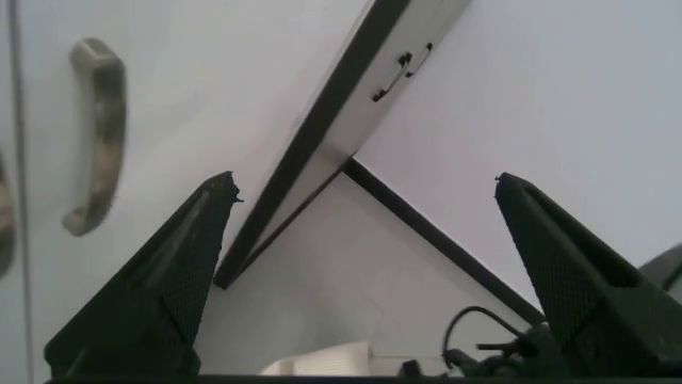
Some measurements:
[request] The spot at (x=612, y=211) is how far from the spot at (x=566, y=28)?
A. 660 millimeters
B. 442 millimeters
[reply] B. 442 millimeters
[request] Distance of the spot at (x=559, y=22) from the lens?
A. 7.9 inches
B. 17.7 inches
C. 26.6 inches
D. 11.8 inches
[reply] C. 26.6 inches
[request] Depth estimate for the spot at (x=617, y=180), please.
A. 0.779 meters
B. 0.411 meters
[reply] A. 0.779 meters
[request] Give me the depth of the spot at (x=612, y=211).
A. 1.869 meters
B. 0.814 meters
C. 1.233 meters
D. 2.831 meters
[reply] B. 0.814 meters
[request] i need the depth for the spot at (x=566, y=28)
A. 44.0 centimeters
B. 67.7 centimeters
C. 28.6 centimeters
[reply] B. 67.7 centimeters
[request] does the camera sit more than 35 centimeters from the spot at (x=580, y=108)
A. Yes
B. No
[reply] A. Yes
